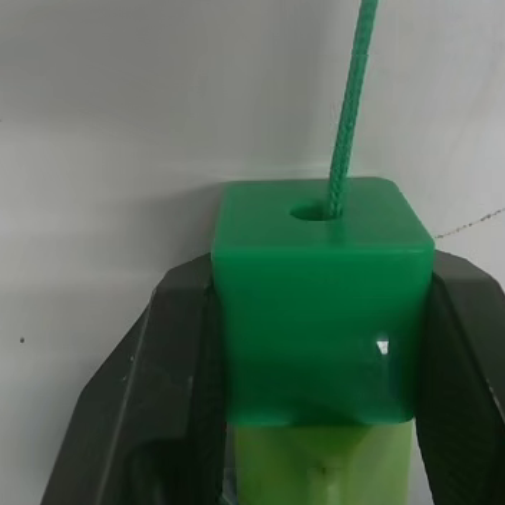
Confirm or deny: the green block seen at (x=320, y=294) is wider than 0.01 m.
yes
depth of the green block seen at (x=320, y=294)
The camera is 7.4 cm from the green block seen at (x=320, y=294).
